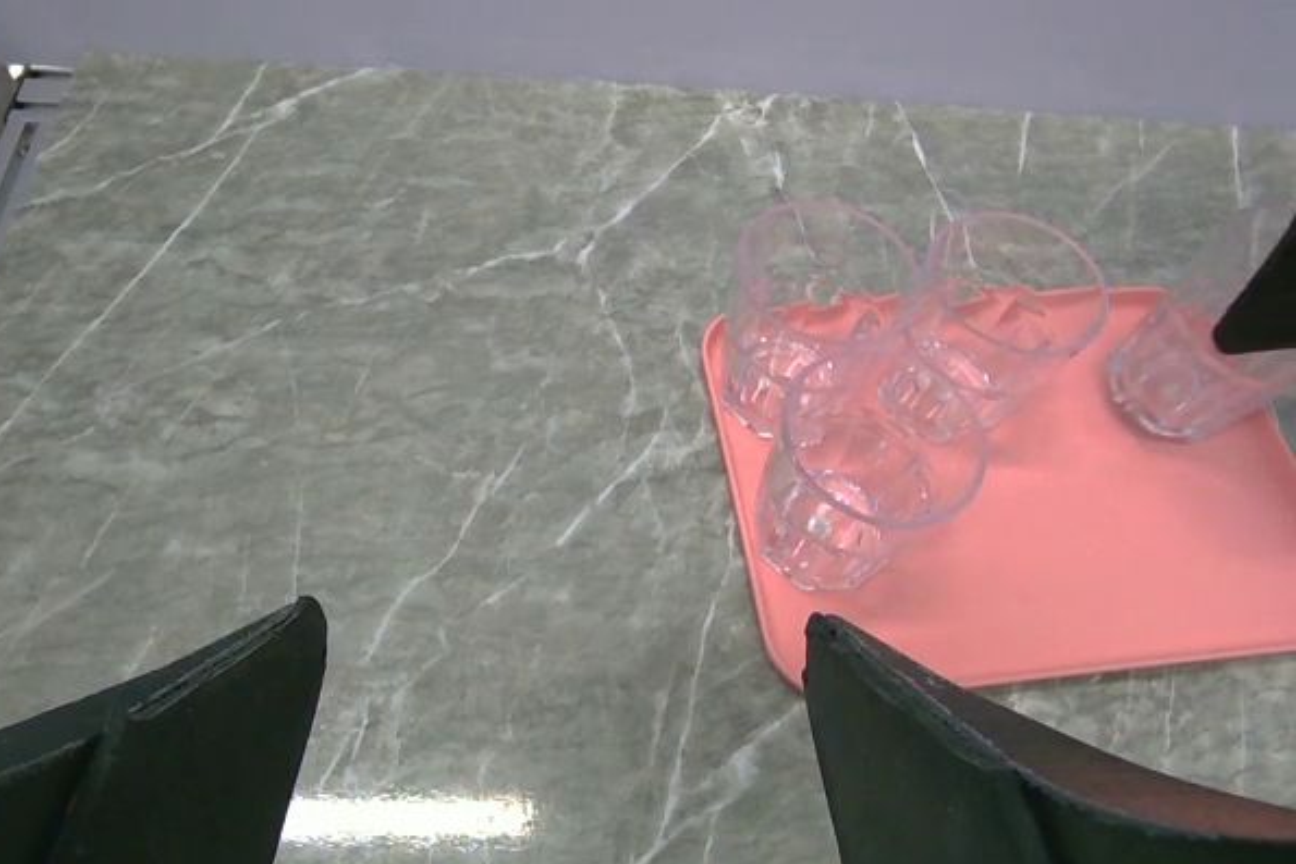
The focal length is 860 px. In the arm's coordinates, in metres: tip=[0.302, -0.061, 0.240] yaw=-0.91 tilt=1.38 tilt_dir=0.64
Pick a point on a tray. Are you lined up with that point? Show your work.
Tray: pixel (1114, 549)
Going straight down, the gripper lands at: (531, 835)
Gap right in the picture ≈ 0.286 m
Gap up in the picture ≈ 0.140 m
Picture right, in the arm's axes = (cos(yaw), sin(yaw)) = (cos(-0.91), sin(-0.91)) = (0.614, -0.790)
Picture up, in the arm's axes = (-sin(yaw), cos(yaw)) = (0.790, 0.614)
Move = gap right × picture right + gap up × picture up = 0.286 × (0.614, -0.790) + 0.140 × (0.790, 0.614) = (0.286, -0.140) m
Goal = tip + move = (0.302, -0.061) + (0.286, -0.140) = (0.588, -0.201) m
Length of the move = √(0.286² + (-0.140)²) = 0.318 m
Lined up (within 0.02 m)? 0.318 ≥ 0.02, so no
